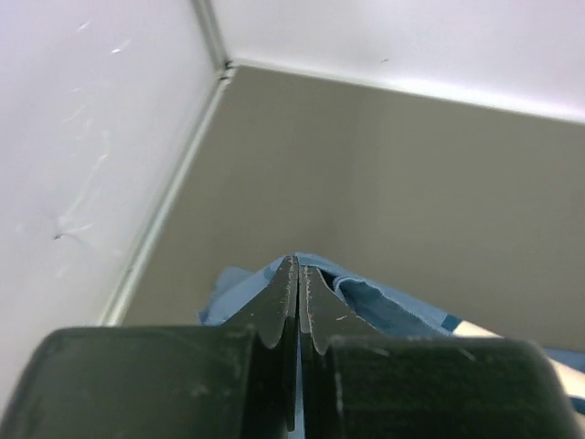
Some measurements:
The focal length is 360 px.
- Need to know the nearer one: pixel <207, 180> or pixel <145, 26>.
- Pixel <145, 26>
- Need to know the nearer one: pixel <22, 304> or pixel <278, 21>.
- Pixel <22, 304>
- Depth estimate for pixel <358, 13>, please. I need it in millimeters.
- 598 millimeters
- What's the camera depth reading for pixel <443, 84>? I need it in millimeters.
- 673 millimeters
